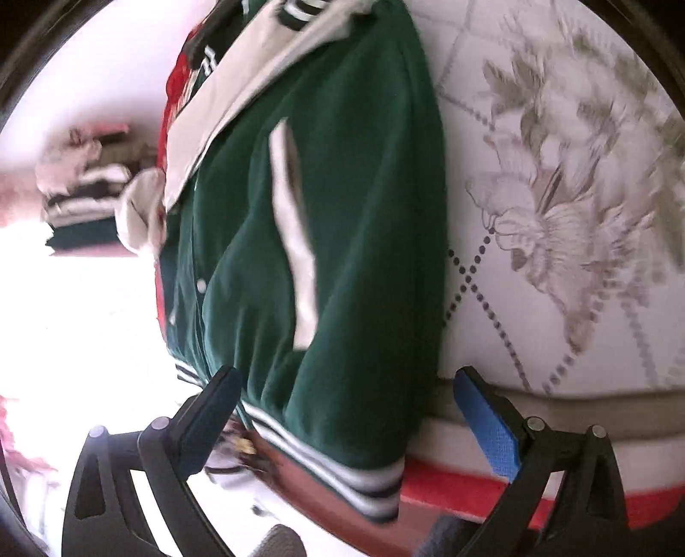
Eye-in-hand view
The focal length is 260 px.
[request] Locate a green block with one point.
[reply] no green block in this image
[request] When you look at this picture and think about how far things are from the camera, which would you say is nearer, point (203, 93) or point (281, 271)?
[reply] point (281, 271)
